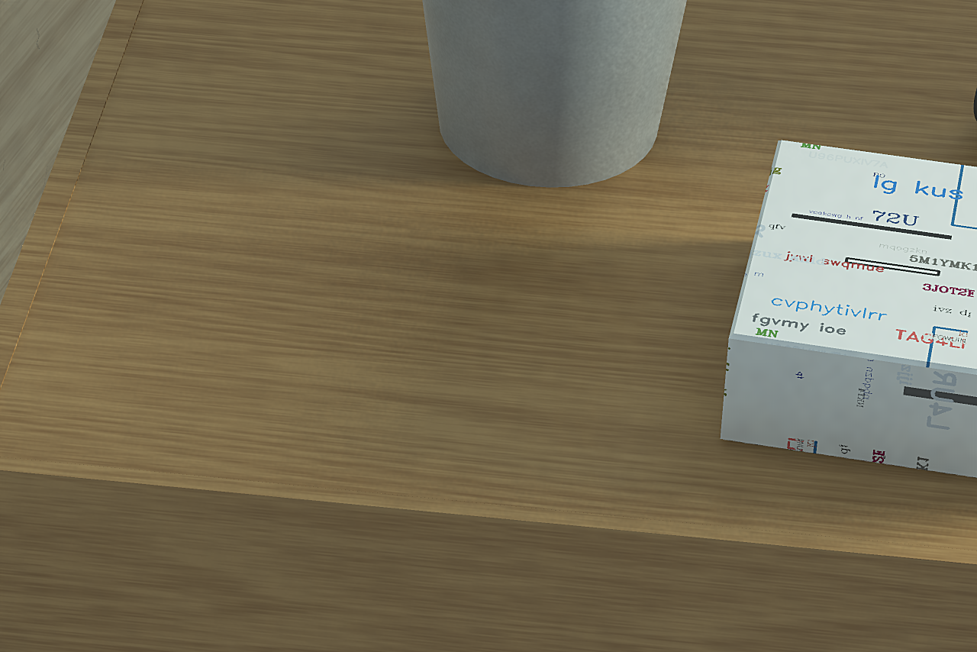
Check which of the point at (451, 31) and the point at (110, 6) is farther from the camera.
=> the point at (110, 6)
400 mm — is the point at (338, 203) closer than that to the camera?
=> no
In this photo, does the point at (14, 385) lie less than 420 mm from the point the shot was taken from?
=> no
